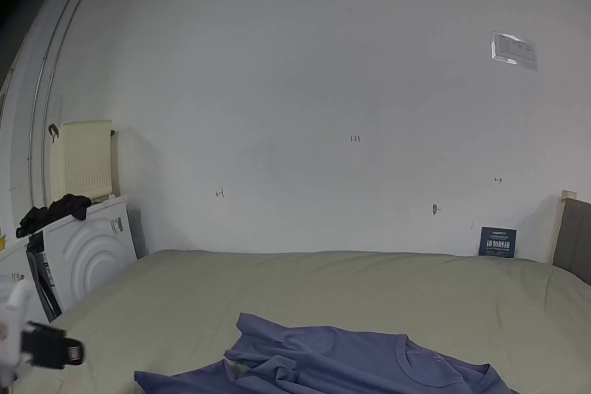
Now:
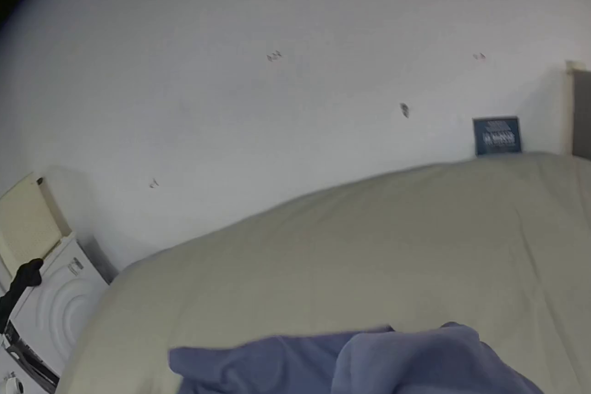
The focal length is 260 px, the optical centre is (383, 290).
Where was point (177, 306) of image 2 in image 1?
[229, 293]
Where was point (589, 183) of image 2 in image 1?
[556, 284]
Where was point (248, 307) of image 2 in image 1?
[302, 309]
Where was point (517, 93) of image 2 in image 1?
[520, 212]
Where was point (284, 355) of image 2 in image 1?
[335, 338]
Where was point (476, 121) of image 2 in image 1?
[484, 229]
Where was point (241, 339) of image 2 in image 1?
[296, 326]
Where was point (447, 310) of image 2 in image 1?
[442, 336]
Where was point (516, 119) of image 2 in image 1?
[514, 232]
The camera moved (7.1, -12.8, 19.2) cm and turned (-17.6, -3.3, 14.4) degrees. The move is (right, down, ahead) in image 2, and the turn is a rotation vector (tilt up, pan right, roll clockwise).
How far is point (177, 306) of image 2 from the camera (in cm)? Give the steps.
Match in image 1: (229, 293)
Lens distortion: too large to triangulate
Depth ≈ 48.6 cm
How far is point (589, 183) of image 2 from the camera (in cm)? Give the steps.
Match in image 1: (556, 284)
Lens distortion: too large to triangulate
Depth ≈ 48.0 cm
